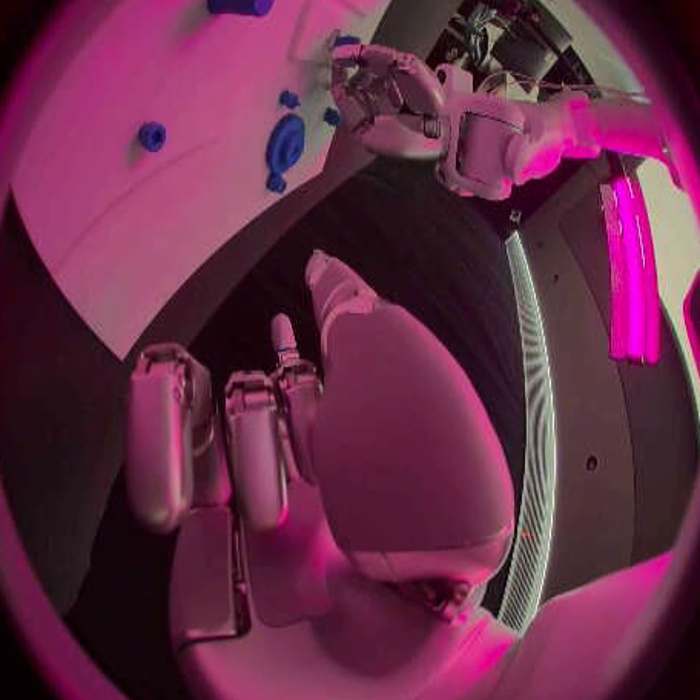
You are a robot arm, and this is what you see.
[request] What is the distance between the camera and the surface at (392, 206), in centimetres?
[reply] 121.2
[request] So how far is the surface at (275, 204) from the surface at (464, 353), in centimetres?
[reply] 106.5
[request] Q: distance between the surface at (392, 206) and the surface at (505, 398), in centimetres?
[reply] 121.5
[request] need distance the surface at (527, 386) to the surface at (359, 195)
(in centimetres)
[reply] 155.0
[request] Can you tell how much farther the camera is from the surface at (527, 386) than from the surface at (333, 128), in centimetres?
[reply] 89.4
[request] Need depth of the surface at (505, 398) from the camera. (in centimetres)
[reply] 105.9
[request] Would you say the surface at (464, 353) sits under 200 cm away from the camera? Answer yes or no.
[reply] yes
